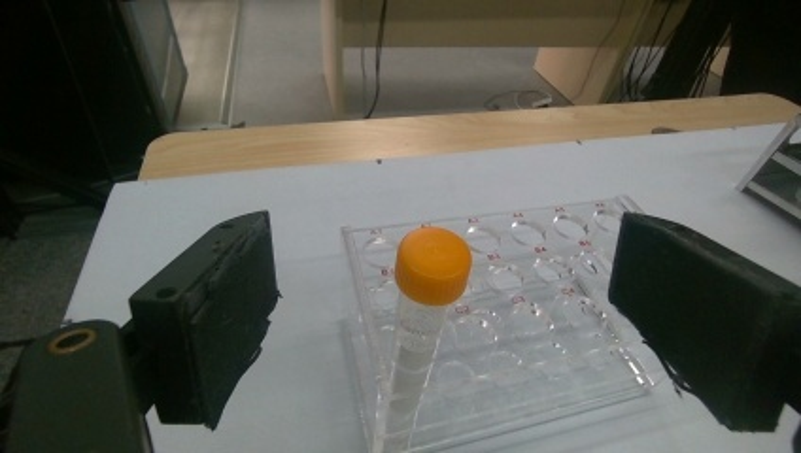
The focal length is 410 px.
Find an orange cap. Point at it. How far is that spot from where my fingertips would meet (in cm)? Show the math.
Where the fingertips would meet: at (436, 233), depth ≈ 11.2 cm
Orange cap: at (435, 259), depth ≈ 11.1 cm
Ahead = object depth - fingertip depth = 11.1 - 11.2 = -0.1 cm
Right of the fingertips ≈ 0.0 cm
Down from the fingertips ≈ 0.7 cm
Distance = √(ahead² + right² + down²) = √((-0.1)² + 0.0² + 0.7²) = 0.7 cm
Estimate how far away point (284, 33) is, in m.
2.432
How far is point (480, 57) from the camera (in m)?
2.366
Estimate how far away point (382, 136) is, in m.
0.416
